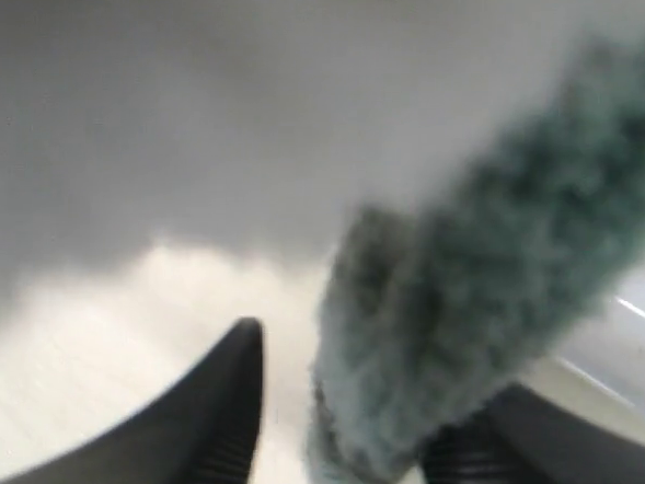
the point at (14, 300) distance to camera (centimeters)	23.7
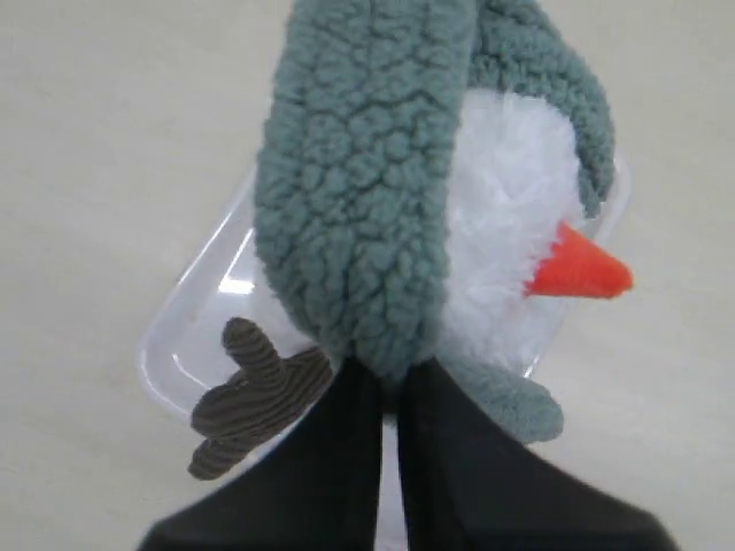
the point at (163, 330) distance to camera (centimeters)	32.5
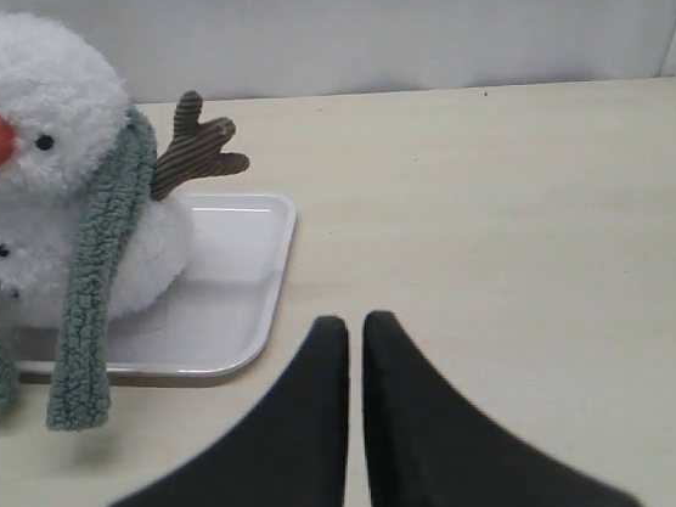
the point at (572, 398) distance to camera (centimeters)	33.6
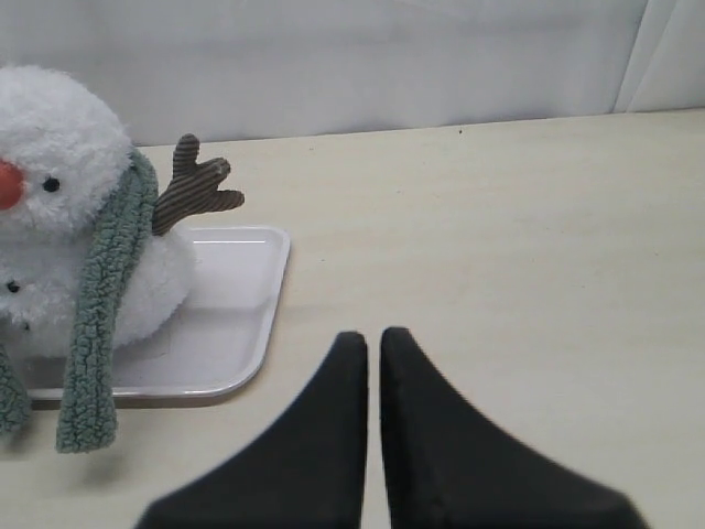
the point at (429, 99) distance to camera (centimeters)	68.2
